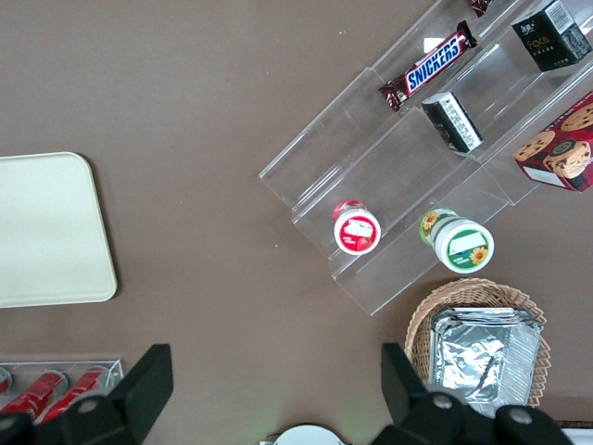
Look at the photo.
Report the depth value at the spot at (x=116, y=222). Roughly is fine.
24 inches.
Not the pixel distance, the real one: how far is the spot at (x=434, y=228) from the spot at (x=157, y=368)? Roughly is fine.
14 inches.
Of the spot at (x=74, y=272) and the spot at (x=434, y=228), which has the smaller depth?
The spot at (x=434, y=228).
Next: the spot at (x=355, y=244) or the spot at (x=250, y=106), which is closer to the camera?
The spot at (x=355, y=244).
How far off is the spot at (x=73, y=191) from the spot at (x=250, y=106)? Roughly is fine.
12 inches.
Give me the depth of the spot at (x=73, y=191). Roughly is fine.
23 inches.
